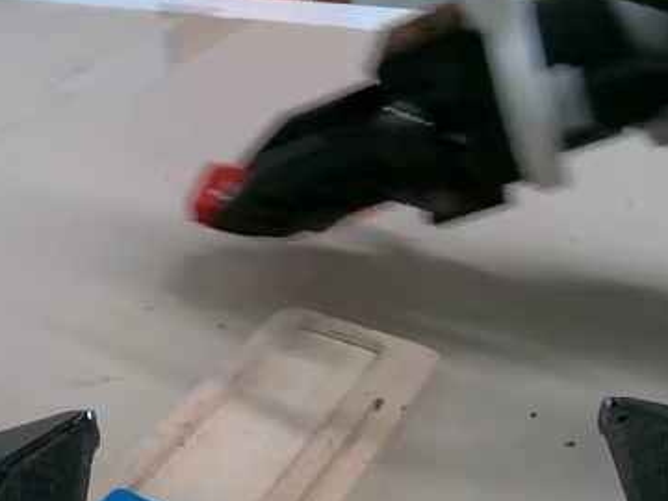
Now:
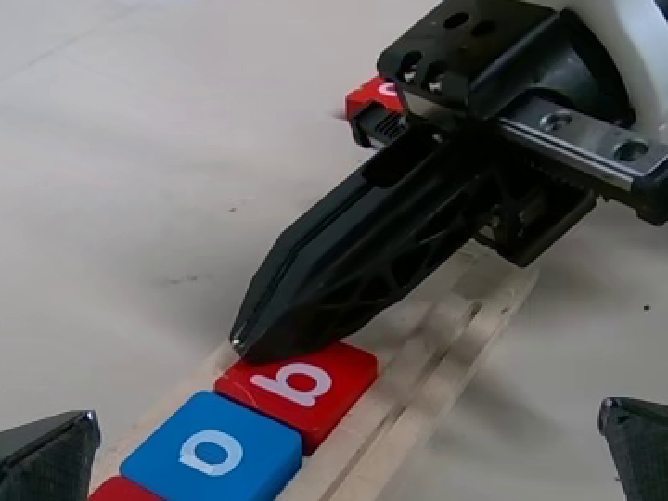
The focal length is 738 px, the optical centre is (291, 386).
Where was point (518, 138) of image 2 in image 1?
moved
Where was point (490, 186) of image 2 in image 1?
moved
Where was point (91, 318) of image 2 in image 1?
[13, 412]
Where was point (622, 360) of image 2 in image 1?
[510, 464]
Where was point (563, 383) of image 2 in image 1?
[455, 485]
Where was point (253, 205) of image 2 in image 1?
[176, 303]
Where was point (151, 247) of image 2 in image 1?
[76, 342]
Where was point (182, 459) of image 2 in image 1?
out of view
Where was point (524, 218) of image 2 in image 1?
moved
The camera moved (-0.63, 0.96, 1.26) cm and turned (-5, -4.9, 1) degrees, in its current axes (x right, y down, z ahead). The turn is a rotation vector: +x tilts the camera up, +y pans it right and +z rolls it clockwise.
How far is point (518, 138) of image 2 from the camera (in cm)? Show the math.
Match in image 1: it moved, so can't triangulate
Depth by eye ≈ 15.7 cm
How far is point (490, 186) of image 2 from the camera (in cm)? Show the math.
Match in image 1: it moved, so can't triangulate
Depth by eye ≈ 16.9 cm
